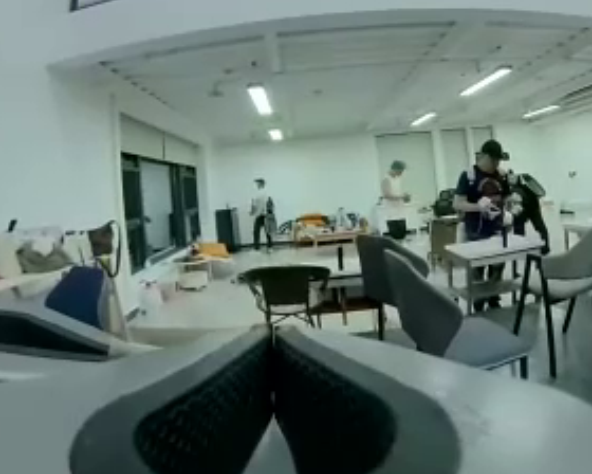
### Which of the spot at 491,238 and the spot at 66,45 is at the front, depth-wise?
the spot at 66,45

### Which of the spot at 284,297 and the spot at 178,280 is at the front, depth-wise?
the spot at 284,297

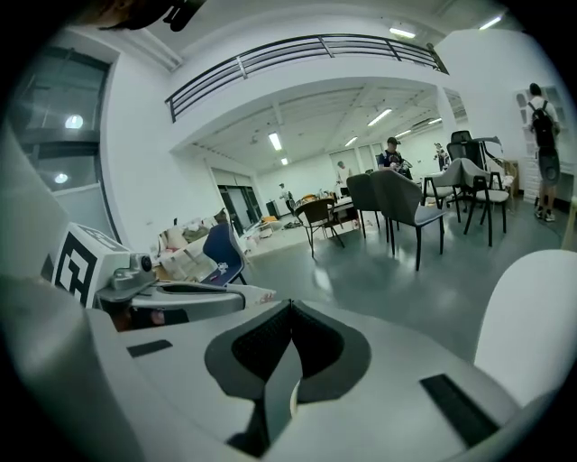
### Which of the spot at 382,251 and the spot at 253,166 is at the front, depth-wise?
the spot at 382,251

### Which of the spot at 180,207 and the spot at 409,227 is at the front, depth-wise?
the spot at 409,227

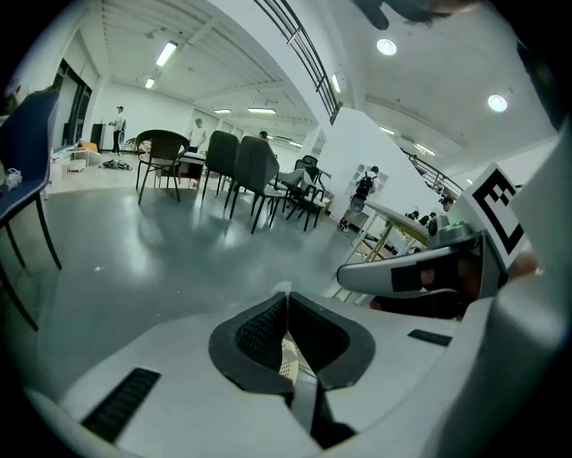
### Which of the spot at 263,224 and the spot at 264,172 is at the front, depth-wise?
the spot at 264,172

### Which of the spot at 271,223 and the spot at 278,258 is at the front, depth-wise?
the spot at 278,258

